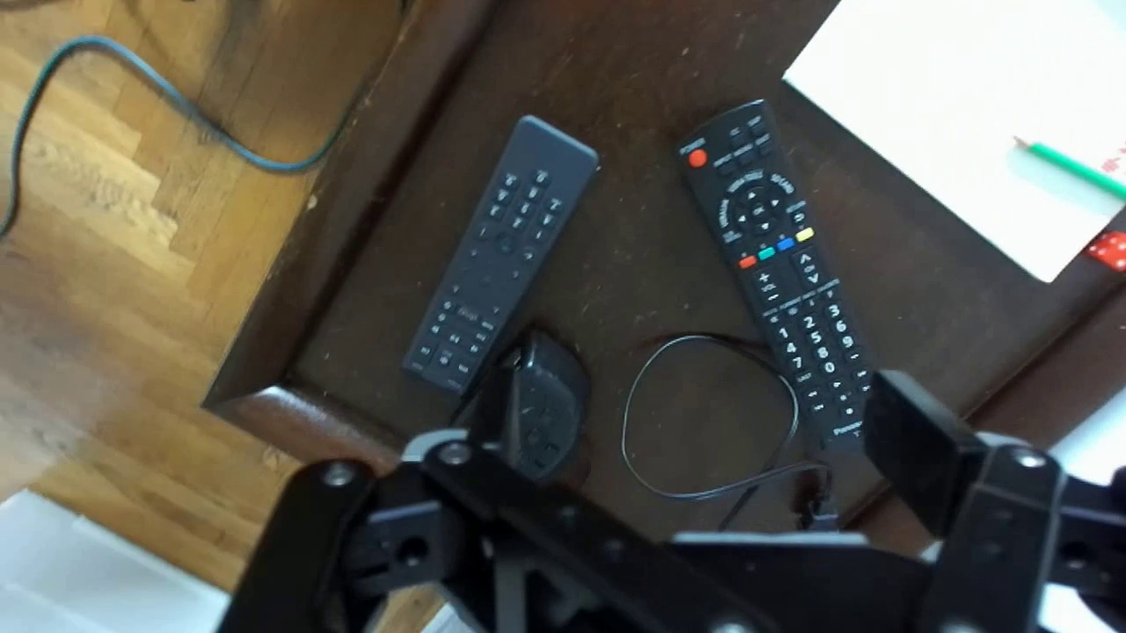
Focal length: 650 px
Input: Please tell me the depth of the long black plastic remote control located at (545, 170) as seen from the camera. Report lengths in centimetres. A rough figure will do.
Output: 33 cm
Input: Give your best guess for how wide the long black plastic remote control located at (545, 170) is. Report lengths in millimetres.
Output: 44 mm
